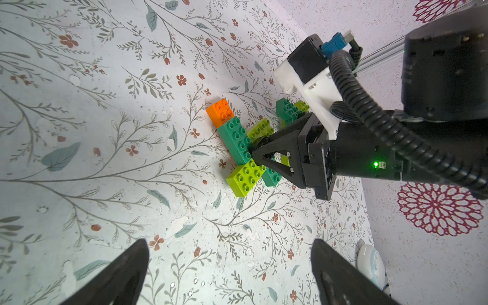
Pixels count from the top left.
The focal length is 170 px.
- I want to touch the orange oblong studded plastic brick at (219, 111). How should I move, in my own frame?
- 1.9 centimeters to the left; 2.4 centimeters up; 18.2 centimeters forward
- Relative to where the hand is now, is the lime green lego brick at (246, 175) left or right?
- right
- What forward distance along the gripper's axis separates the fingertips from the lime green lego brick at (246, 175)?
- 13.5 centimeters
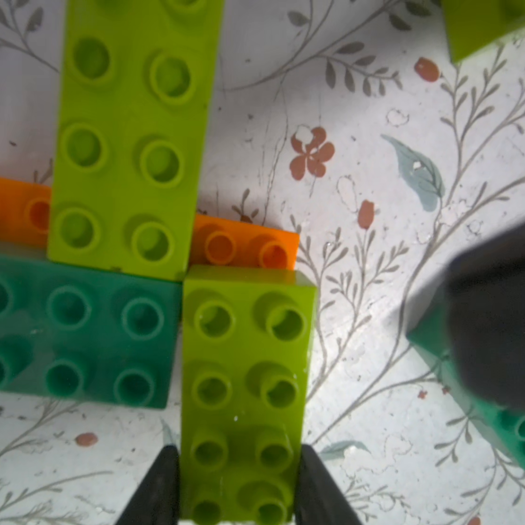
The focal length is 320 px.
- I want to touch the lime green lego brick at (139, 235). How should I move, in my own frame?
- 2.3 centimeters to the left; 6.5 centimeters up; 0.4 centimeters forward
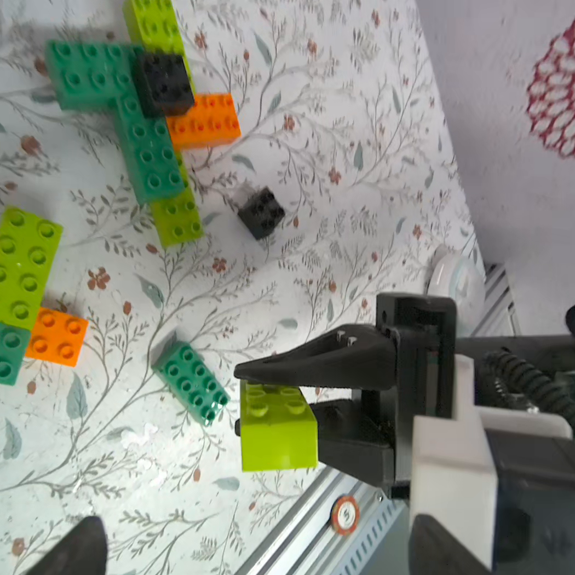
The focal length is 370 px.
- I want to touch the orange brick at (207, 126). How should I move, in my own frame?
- 4.5 centimeters to the left; 8.8 centimeters up; 26.4 centimeters forward
